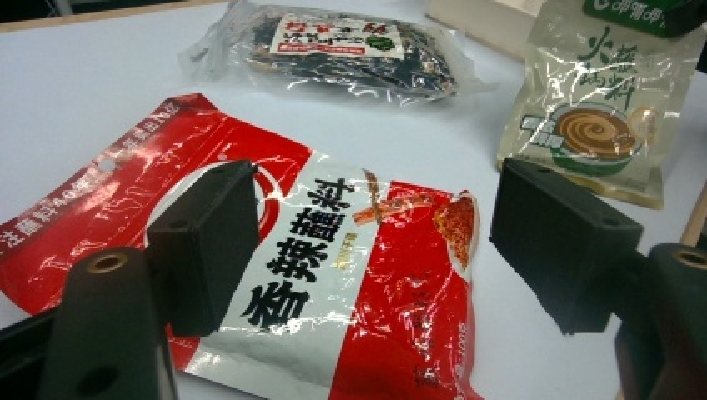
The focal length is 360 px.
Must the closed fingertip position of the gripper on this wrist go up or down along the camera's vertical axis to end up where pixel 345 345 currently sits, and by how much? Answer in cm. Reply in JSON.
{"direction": "down", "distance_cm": 5.3}

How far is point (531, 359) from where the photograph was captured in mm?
171

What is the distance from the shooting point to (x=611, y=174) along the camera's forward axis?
0.27 m

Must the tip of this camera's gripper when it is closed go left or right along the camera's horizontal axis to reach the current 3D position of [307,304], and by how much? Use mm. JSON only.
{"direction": "left", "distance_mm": 30}

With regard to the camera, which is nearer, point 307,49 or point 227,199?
point 227,199

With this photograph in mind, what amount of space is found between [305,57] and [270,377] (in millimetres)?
259

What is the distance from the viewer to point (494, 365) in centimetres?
16.6

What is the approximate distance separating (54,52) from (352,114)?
0.26 meters

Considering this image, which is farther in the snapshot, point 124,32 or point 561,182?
point 124,32

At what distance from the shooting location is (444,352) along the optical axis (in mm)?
148

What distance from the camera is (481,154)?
28.4cm

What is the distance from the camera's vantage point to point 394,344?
0.15m

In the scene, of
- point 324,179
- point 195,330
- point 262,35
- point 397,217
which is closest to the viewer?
point 195,330

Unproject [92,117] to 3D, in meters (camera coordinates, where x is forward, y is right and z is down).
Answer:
(0.253, -0.183, -0.058)

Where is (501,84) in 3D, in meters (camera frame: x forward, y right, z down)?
(0.378, 0.157, -0.121)

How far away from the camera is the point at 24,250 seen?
15.3 centimetres

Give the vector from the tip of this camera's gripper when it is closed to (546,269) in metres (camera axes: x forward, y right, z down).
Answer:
(-0.025, 0.037, 0.010)

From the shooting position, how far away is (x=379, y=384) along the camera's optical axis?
0.14 meters

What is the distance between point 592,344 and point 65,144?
12.93 inches

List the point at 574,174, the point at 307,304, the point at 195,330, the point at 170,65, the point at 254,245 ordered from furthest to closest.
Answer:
the point at 170,65 → the point at 574,174 → the point at 307,304 → the point at 254,245 → the point at 195,330

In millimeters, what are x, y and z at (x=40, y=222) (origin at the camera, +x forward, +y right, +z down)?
(163, -142, 11)

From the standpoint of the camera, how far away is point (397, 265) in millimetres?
180

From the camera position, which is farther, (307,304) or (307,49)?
(307,49)

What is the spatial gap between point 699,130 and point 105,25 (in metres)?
0.61

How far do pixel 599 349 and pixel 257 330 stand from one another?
0.551ft

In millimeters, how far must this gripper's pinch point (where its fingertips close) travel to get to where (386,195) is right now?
109

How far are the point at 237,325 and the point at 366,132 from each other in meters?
0.18
